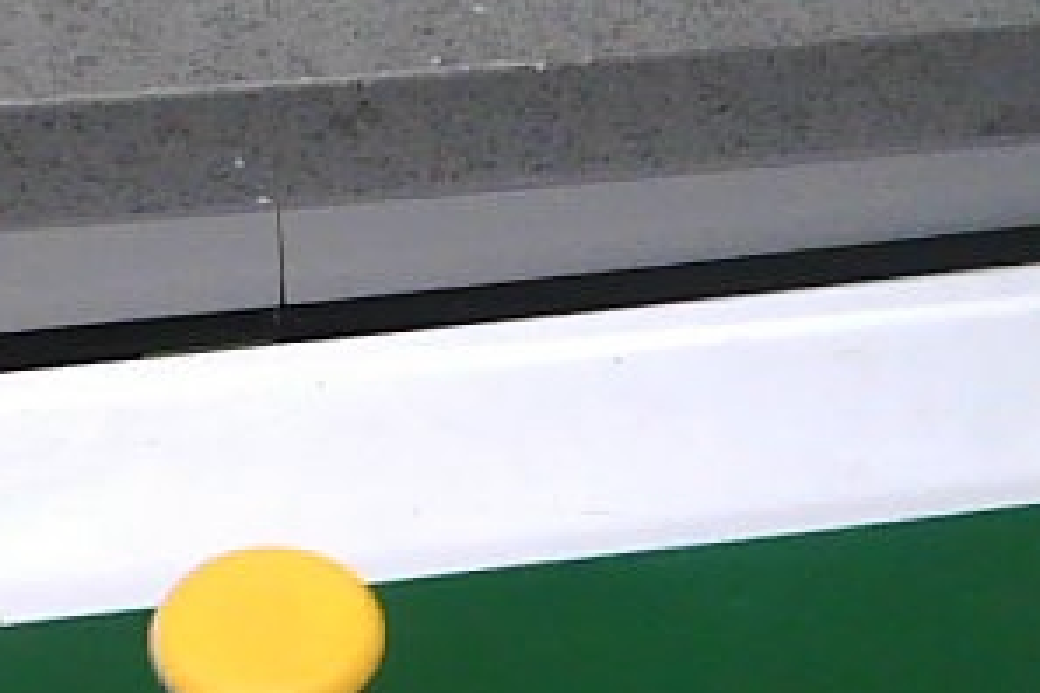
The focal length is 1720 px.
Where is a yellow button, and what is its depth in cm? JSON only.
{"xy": [267, 635], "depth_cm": 27.7}
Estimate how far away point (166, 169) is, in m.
0.49
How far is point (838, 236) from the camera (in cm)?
56.8
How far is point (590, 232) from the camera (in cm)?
55.0
